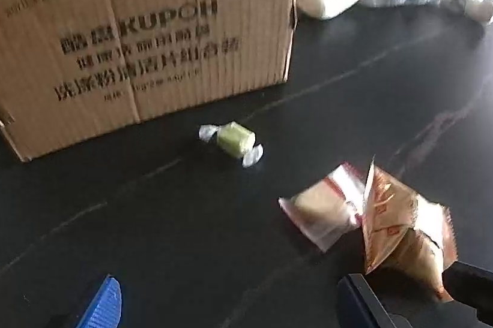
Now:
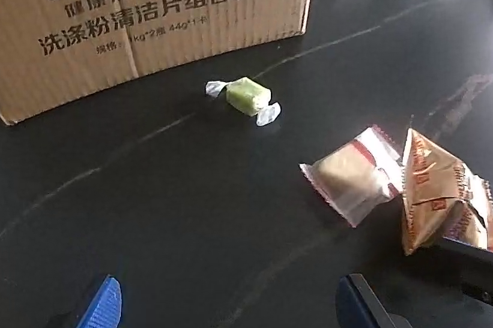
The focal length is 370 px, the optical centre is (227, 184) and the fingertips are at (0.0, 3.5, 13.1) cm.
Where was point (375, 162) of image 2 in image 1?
[344, 196]
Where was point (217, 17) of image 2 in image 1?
[209, 69]
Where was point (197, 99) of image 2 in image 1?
[191, 143]
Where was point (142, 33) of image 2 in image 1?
[143, 83]
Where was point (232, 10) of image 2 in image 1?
[222, 63]
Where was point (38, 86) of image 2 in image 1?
[52, 128]
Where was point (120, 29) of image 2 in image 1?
[125, 80]
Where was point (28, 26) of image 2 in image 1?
[45, 75]
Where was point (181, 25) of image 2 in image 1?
[177, 77]
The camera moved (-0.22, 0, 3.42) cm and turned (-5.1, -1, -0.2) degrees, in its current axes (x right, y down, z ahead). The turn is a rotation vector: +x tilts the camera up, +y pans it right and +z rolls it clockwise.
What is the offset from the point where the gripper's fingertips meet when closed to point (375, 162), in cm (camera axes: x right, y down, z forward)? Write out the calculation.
In image 1: (344, 196)
Lens distortion: too large to triangulate
Depth ≈ 18.7 cm
Right of the camera ≈ 7.9 cm
Down from the camera ≈ -1.1 cm
From the fingertips = (right, down, depth) - fingertips = (7.9, -1.1, 18.7) - (0.0, 3.5, 13.1) = (7.9, -4.6, 5.6) cm
Would closing now pinch that exact spot? no
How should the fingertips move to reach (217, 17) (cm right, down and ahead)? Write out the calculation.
In image 1: (209, 69)
Lens distortion: too large to triangulate
Depth ≈ 22.0 cm
Right of the camera ≈ -0.6 cm
Down from the camera ≈ -10.7 cm
From the fingertips = (right, down, depth) - fingertips = (-0.6, -10.7, 22.0) - (0.0, 3.5, 13.1) = (-0.6, -14.2, 8.9) cm
Would closing now pinch that exact spot? no
